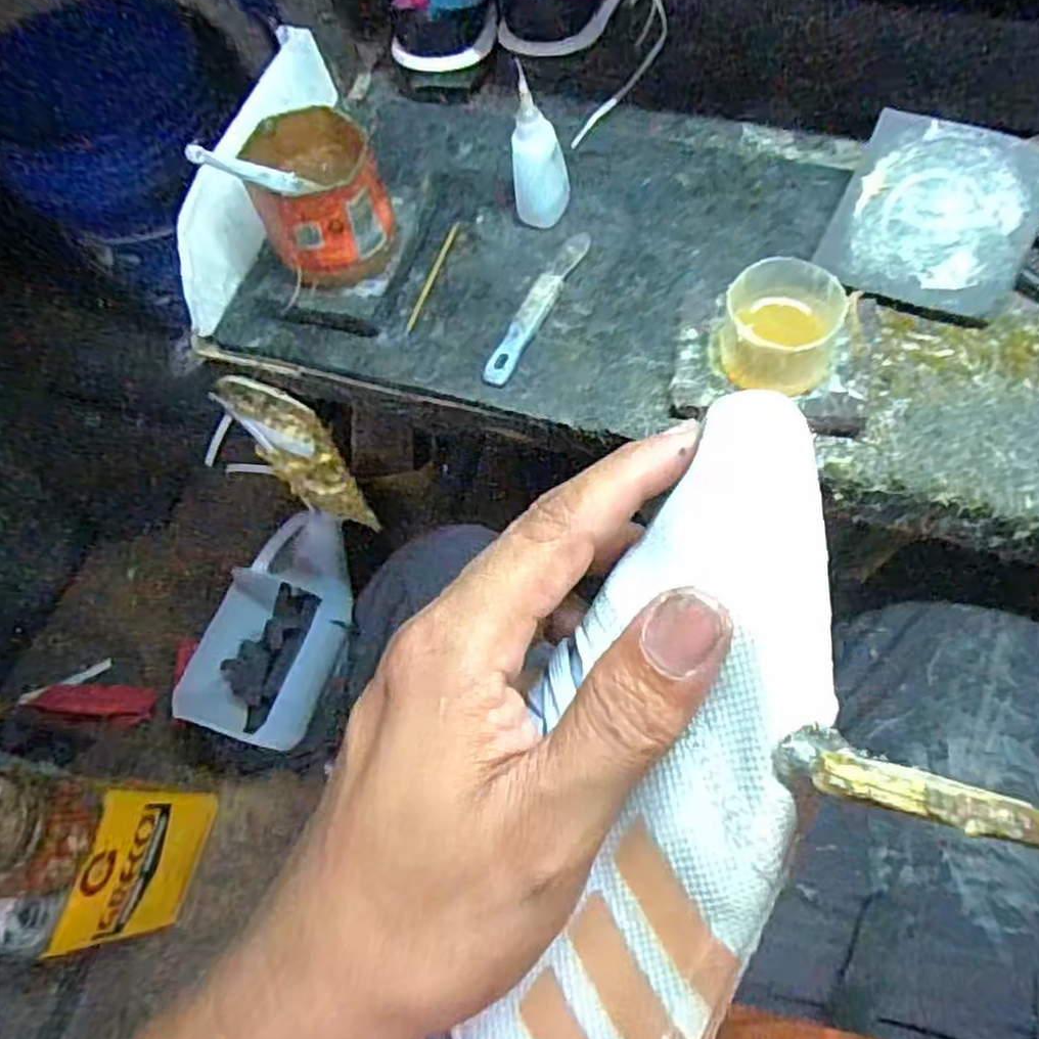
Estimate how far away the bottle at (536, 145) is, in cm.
48.9
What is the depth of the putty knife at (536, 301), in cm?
49.7
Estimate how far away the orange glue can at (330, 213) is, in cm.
48.2
